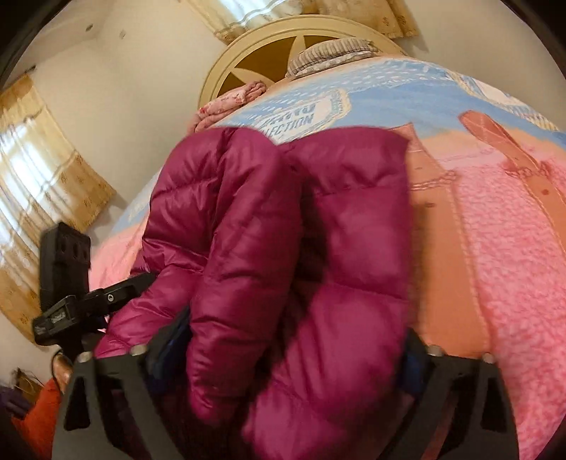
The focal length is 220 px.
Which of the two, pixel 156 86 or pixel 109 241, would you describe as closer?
pixel 109 241

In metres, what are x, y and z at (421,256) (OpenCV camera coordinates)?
(0.072, 0.007, 0.098)

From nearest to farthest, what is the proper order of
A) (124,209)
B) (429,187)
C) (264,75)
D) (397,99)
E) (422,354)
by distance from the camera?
(422,354) < (429,187) < (397,99) < (264,75) < (124,209)

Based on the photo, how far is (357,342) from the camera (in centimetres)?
7.5

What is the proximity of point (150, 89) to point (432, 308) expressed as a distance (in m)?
2.654

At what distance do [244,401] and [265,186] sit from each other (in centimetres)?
10.2

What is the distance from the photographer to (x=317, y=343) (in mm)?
85

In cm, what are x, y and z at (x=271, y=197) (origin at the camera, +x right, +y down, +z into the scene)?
(-0.6, -2.0, 9.2)

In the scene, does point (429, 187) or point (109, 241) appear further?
point (109, 241)

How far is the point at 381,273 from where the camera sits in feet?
0.269

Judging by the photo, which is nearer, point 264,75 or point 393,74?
point 393,74

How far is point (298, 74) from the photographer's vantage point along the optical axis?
1065mm

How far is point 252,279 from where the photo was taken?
0.278 ft

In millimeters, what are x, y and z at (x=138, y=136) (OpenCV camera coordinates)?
(-1546, -1127, 1710)

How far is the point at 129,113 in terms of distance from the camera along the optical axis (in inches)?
61.52

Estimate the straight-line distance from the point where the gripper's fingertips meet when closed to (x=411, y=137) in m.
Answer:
0.195

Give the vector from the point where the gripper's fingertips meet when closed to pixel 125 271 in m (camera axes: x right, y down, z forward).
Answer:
(-0.264, 0.010, 0.157)

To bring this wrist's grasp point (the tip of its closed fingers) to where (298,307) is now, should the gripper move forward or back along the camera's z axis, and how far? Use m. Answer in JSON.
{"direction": "back", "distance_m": 0.031}

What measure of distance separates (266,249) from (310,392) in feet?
0.209

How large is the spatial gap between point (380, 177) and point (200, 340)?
111mm

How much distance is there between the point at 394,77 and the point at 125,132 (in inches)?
93.48

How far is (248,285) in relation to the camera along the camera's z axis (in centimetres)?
8.4

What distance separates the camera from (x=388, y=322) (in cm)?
7.3

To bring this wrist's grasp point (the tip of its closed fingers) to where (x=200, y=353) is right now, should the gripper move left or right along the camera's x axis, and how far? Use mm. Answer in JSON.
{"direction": "left", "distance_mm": 35}

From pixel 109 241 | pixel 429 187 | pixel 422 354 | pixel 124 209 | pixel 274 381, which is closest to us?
pixel 422 354

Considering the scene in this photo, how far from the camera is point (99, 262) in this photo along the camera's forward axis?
0.488 metres

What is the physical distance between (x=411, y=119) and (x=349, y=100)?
0.585 ft
